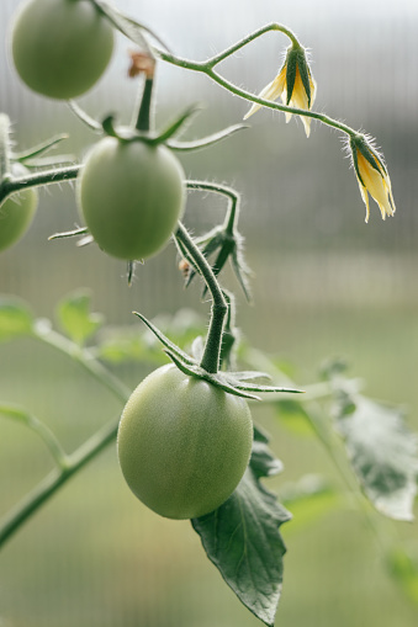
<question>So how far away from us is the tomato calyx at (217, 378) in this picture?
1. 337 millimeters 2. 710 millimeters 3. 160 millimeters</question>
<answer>1</answer>
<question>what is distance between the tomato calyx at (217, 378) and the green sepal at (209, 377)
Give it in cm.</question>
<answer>0.3 centimeters</answer>
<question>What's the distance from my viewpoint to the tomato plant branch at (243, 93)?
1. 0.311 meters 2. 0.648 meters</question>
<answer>1</answer>
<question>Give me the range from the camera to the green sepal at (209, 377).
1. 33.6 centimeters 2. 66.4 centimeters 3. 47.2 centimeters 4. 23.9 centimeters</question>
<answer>1</answer>
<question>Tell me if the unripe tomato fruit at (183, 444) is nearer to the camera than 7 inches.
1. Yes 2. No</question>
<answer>2</answer>
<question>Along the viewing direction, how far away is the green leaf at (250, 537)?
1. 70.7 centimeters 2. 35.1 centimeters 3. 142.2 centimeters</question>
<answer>2</answer>
